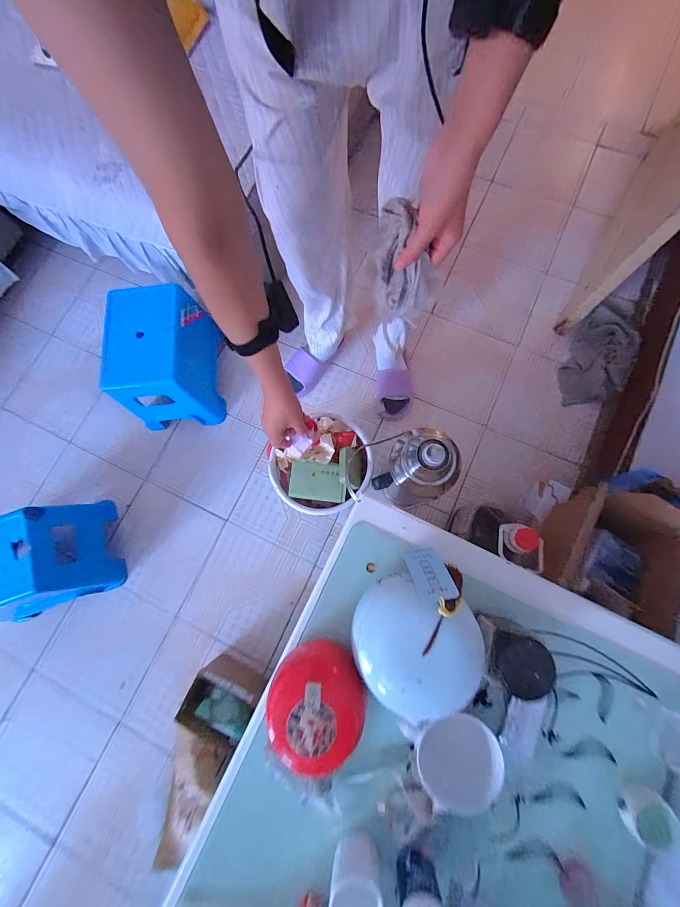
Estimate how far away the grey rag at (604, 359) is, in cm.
103.2
